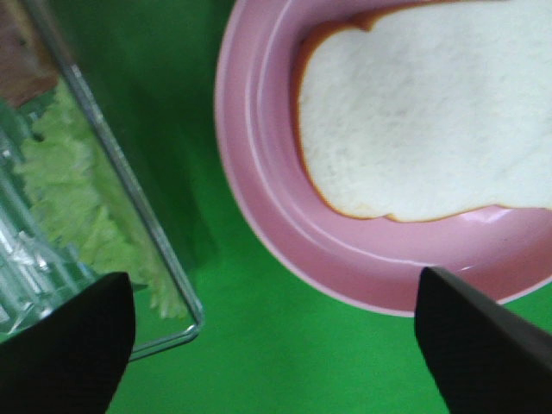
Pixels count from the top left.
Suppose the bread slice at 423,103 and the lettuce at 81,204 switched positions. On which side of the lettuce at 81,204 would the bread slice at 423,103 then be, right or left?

left

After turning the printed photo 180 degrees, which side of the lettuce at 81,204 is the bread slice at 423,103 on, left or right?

left

